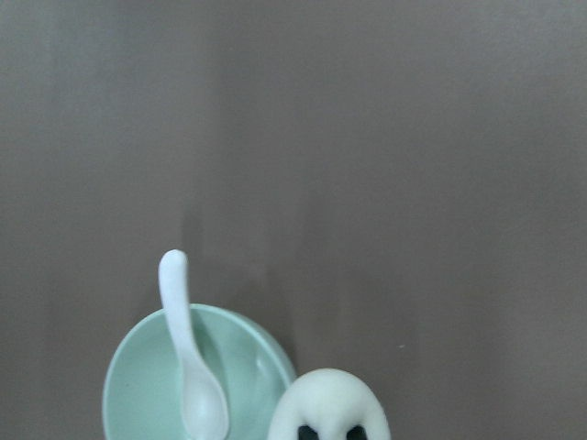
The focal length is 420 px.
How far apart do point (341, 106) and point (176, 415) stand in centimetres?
24.5

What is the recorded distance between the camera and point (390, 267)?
0.280m

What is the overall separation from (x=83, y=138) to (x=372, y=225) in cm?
26.2

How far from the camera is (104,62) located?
0.370m

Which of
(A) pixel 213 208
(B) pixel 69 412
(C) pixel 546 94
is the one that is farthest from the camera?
(B) pixel 69 412

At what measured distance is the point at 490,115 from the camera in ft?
0.881

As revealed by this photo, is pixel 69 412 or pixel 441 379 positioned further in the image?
pixel 69 412

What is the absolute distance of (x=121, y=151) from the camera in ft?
1.167

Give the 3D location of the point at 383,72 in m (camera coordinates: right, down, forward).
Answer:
(0.061, -0.100, 0.292)

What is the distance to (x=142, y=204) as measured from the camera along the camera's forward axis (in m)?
0.345

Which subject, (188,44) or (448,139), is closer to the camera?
(448,139)

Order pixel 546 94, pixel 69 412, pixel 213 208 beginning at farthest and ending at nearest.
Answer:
1. pixel 69 412
2. pixel 213 208
3. pixel 546 94

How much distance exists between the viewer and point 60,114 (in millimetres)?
381

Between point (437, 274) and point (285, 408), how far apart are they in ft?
0.500

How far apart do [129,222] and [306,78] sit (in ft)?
0.598

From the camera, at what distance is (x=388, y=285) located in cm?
27.9

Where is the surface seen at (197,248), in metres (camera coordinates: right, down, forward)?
(-0.074, 0.023, 0.326)

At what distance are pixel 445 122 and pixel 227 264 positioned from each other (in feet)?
0.595

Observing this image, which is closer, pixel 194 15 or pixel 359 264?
pixel 359 264

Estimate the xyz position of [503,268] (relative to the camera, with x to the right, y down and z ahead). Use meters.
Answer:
(0.128, 0.030, 0.259)

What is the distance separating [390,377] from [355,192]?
12.4cm

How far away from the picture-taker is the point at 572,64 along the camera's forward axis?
25.6 cm

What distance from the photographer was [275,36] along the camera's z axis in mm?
319
